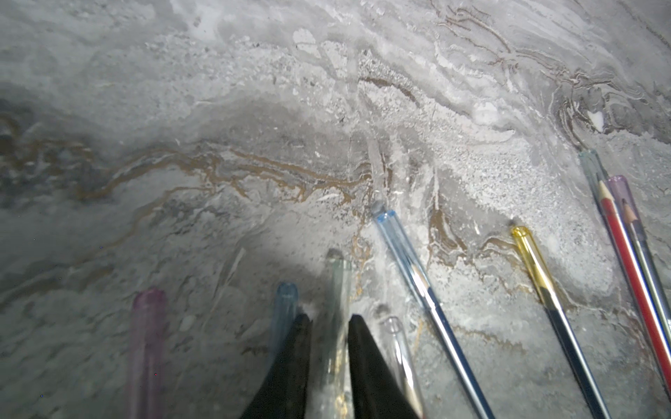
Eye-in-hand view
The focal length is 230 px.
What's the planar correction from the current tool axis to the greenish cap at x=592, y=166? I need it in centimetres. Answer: Shift 19.7 cm to the right and 2.8 cm up.
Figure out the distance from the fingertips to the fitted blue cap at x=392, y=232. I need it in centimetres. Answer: Estimated at 4.9 cm.
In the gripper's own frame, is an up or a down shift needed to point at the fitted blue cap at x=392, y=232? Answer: It's up in the gripper's frame.
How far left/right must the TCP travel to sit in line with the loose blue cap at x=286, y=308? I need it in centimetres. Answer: My estimate is 1.8 cm to the left.
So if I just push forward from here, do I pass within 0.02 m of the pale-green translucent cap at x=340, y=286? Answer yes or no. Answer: Yes
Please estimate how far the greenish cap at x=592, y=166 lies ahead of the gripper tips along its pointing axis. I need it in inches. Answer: The greenish cap at x=592, y=166 is 4.1 in ahead.
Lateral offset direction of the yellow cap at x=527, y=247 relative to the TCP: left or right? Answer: I'm going with right.
